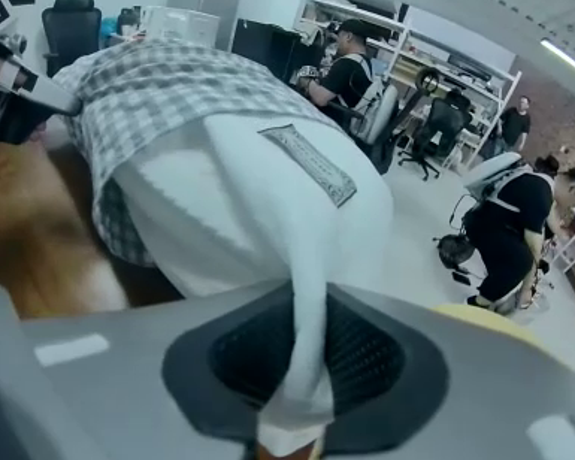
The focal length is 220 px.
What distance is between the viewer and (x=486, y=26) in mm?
1796

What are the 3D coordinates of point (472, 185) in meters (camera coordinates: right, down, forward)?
(1.103, -0.205, 1.103)

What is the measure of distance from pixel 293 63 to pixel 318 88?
777mm

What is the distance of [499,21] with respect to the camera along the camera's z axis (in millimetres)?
1592

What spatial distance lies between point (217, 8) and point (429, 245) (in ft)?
8.88

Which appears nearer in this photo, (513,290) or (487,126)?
(513,290)

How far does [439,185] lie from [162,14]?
313.4 centimetres

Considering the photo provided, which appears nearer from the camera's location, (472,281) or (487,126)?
(472,281)

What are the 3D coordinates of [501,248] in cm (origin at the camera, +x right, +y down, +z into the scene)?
(114.6, 17.7, 97.8)

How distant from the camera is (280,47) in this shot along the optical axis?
1377 mm

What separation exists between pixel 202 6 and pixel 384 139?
1.87 m

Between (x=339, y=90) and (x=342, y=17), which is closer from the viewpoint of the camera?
(x=339, y=90)

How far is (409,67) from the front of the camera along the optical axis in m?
2.44

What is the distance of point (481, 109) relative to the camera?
2.26 meters

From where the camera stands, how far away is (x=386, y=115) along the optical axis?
116.5cm

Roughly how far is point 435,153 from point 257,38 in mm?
2212

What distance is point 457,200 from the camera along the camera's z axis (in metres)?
2.21

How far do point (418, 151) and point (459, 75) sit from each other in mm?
1566

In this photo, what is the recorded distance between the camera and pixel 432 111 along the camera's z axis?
198.1 cm

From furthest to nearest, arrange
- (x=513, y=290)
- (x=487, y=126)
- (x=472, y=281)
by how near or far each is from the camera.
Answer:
(x=487, y=126) → (x=472, y=281) → (x=513, y=290)

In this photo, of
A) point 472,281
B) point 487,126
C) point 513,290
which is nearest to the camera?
point 513,290

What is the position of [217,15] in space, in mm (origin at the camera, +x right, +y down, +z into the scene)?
(-712, -1856, 1460)

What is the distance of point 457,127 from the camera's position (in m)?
1.89
